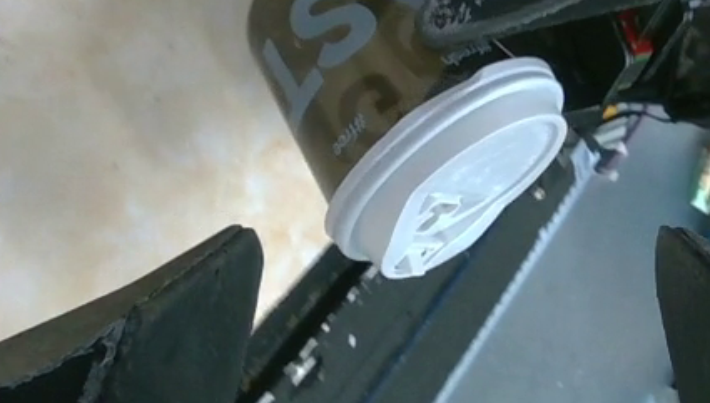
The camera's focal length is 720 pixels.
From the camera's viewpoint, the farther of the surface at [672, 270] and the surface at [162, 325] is the surface at [672, 270].
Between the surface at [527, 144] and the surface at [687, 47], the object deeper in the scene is the surface at [687, 47].
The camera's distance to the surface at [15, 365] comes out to three inches.
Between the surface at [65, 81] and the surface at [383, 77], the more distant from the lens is the surface at [65, 81].
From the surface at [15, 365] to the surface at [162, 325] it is one inch.
